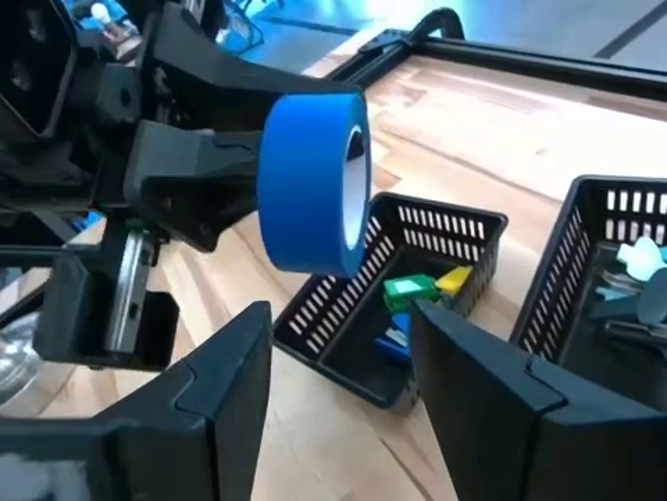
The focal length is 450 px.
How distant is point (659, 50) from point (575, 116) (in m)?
1.740

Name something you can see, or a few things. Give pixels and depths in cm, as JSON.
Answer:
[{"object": "blue tape roll", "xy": [313, 181], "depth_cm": 12.9}]

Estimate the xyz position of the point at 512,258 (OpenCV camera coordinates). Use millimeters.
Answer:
(135, 6, 352)

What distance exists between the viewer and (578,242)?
0.306 m

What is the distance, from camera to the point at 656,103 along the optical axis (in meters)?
0.399

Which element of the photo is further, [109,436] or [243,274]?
[243,274]

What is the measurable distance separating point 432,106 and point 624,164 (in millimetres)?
227

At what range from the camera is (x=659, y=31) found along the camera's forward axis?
5.934ft

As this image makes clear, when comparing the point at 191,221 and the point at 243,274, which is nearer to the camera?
the point at 191,221

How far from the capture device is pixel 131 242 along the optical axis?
0.533 feet

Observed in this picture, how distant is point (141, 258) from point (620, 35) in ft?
7.498

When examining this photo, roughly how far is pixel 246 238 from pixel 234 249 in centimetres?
1.9

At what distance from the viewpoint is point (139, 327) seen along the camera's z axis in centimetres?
17.4

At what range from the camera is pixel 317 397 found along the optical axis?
0.337 m

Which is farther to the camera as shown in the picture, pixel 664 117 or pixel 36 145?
pixel 664 117

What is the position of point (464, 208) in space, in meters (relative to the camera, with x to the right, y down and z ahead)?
(0.093, -0.030, 0.330)

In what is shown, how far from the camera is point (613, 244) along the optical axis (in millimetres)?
318

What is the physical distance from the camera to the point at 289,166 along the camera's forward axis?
0.428ft
